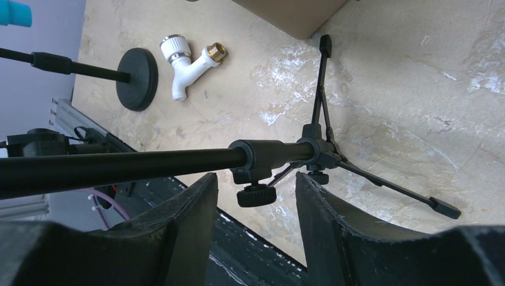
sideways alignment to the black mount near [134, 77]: left by 20.8cm
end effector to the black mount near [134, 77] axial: 30.6cm
